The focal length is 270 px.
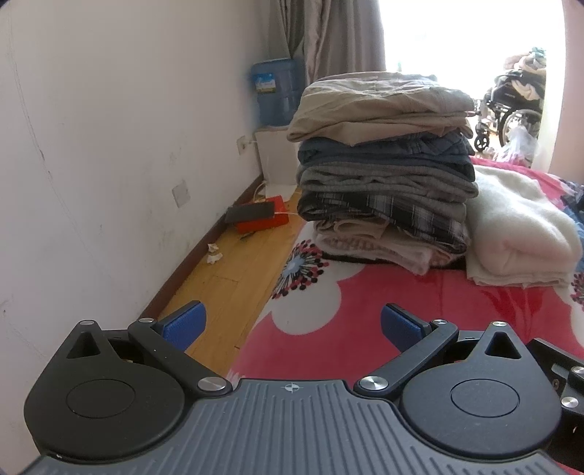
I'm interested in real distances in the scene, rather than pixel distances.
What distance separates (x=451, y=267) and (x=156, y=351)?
42.2 cm

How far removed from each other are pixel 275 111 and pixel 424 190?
1.28 metres

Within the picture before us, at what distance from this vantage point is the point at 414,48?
1960mm

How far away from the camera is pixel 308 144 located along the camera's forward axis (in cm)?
31.0

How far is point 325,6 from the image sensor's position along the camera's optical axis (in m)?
1.06

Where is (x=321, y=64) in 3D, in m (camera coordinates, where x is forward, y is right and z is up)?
(1.320, 0.163, 1.002)

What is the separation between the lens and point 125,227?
80.4 cm

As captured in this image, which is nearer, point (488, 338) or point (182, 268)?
point (488, 338)

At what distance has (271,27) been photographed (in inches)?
48.98

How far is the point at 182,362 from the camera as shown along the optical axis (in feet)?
0.23

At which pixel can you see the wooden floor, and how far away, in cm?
(226, 278), 108.6 cm

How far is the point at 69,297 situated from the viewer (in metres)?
0.62

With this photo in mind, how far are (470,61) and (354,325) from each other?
283.0cm

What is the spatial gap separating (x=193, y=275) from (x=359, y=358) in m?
0.97

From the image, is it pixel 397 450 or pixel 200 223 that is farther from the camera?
pixel 200 223

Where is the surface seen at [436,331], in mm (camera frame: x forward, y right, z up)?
(84, 51, -32)

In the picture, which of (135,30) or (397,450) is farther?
(135,30)

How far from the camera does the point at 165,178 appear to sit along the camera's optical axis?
94.1 cm
